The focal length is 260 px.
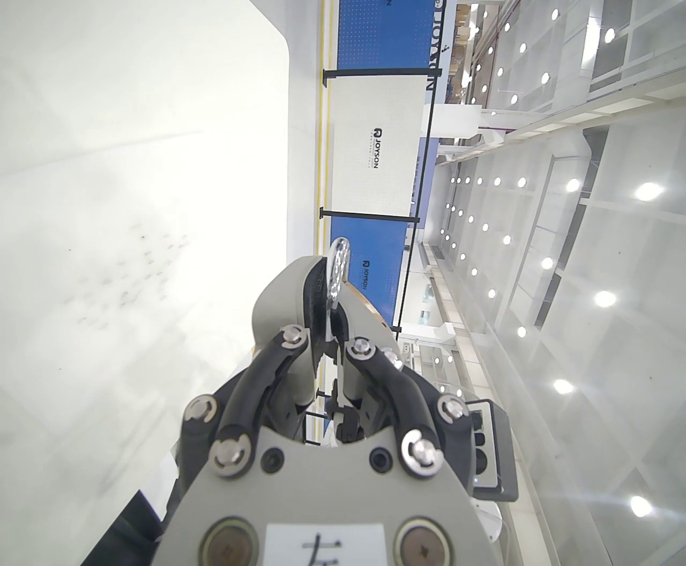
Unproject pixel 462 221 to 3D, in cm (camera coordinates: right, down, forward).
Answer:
(602.1, -283.9, 1181.2)

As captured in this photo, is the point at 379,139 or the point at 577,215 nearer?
the point at 379,139

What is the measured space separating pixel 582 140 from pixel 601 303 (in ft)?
16.539

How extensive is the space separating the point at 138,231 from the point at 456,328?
11668 mm

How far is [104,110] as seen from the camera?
0.193m

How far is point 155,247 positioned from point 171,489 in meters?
0.934

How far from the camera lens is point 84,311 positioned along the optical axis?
8.23 inches

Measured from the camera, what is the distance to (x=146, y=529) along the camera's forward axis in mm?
637

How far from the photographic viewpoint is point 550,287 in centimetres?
819.3

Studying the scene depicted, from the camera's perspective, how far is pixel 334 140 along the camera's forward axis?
2799mm

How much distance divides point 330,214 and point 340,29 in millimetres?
1811

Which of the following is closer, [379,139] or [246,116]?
[246,116]

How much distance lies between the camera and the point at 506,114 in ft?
29.156

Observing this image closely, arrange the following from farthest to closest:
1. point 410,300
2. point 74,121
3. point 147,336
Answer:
point 410,300
point 147,336
point 74,121

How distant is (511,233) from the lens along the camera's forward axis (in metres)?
9.604

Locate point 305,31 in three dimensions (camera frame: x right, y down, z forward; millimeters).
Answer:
(-234, -2044, 1972)

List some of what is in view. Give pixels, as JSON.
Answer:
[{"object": "shackle", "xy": [338, 264]}]

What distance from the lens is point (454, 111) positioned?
9289 millimetres
